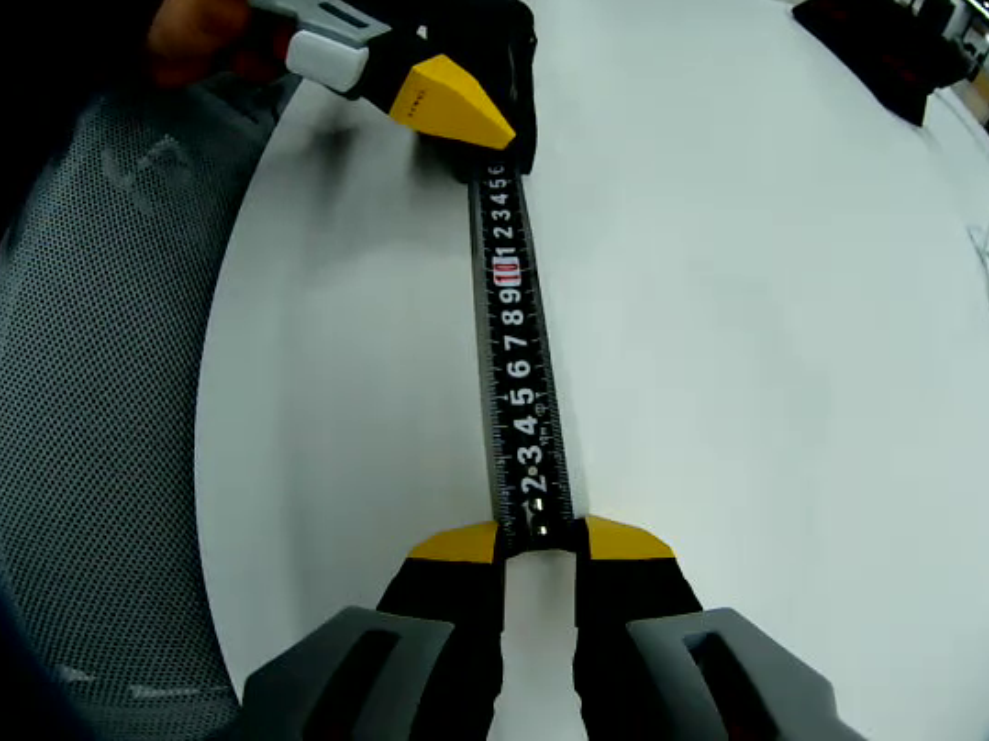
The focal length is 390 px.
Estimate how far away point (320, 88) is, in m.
0.246
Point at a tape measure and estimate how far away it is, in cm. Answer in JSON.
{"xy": [523, 428], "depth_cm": 11.7}
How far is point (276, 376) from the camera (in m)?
0.153
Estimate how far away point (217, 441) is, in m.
0.139
